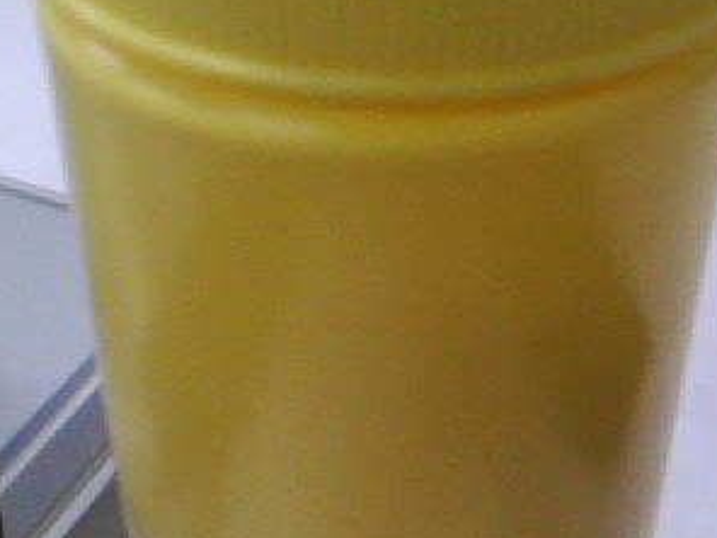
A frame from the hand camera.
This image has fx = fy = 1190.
I'd like the distance from the camera to pixel (x=640, y=352). Use centimetres. Answer in JSON.
=> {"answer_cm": 10.5}
I'd like the distance from the camera to pixel (x=270, y=115). Use centimetres. Answer in JSON.
=> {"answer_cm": 8.1}
I'd like the distance from the camera to pixel (x=505, y=187). Use centimetres. Answer in JSON.
=> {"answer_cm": 8.5}
